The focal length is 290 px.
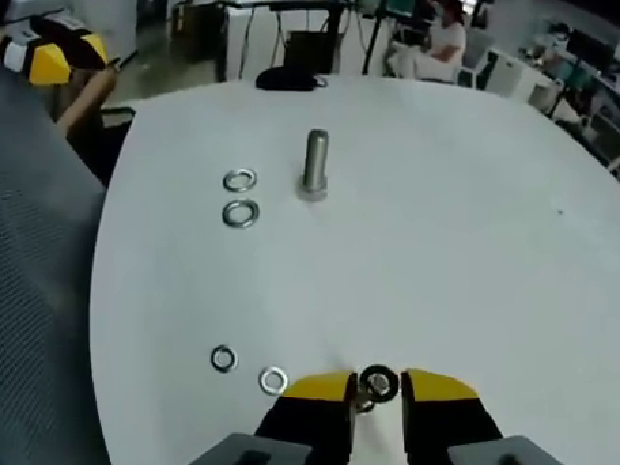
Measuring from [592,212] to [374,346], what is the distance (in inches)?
20.02

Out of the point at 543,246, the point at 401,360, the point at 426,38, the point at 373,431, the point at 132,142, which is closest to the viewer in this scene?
the point at 373,431

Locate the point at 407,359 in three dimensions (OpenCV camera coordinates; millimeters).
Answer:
(66, 91, 182)

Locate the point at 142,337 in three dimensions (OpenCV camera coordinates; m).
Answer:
(-0.131, 0.075, 0.181)

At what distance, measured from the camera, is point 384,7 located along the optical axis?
138.0cm

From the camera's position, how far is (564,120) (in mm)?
2651

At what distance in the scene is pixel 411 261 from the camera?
242 mm

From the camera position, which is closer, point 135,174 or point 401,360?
point 401,360

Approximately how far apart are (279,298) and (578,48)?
438.7cm

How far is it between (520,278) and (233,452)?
29.7 cm

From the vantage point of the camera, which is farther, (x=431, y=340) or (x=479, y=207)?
(x=479, y=207)

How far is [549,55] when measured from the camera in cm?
264.1

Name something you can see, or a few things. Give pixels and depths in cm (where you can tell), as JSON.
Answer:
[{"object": "small dark washer", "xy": [380, 382], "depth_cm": 10.8}, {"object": "larger threaded stud", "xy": [314, 165], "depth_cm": 26.2}, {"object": "grey mesh chair", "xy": [8, 326]}]

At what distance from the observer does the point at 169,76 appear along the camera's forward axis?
2558 mm

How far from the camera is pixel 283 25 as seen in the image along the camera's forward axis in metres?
1.624

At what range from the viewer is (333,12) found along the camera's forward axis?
0.628 meters

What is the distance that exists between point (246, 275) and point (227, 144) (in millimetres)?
197

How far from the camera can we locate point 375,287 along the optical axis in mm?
223
